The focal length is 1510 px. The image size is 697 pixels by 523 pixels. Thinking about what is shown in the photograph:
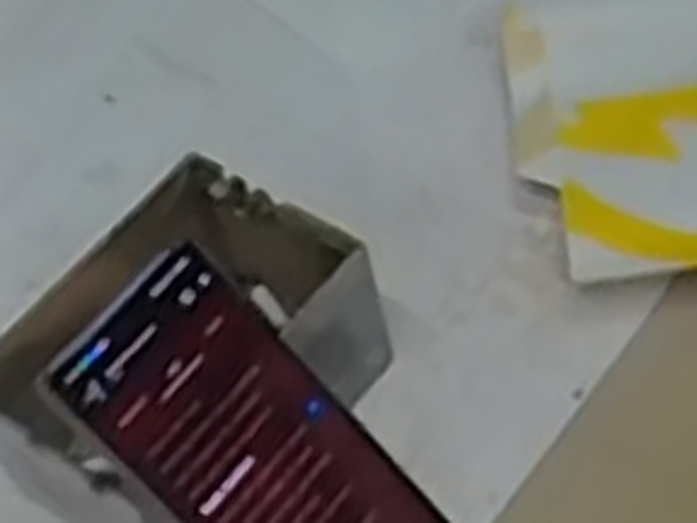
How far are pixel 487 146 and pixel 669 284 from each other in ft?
0.434

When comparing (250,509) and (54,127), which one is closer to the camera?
(250,509)

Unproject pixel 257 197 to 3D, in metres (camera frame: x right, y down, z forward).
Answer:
(-0.037, -0.026, 0.623)

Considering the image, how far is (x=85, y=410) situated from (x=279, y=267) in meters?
0.149

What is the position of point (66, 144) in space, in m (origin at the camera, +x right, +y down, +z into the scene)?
(-0.139, -0.059, 0.762)

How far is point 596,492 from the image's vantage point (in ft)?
1.925

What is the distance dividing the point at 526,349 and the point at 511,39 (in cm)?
17.5

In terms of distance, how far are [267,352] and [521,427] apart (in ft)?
0.413

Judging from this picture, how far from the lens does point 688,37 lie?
2.467 feet

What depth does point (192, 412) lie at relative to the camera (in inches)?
21.52

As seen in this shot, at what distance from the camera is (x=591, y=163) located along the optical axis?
26.74 inches

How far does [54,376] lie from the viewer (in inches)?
20.62

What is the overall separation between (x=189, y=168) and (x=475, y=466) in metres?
0.170

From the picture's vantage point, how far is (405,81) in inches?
29.97

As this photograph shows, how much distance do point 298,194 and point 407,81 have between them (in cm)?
8.6

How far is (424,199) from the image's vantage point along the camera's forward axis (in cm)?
71.4

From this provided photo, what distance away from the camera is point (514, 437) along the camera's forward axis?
2.047ft

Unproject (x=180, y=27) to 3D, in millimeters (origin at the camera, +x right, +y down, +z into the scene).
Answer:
(-87, -121, 787)

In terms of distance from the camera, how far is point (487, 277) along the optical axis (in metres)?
0.683
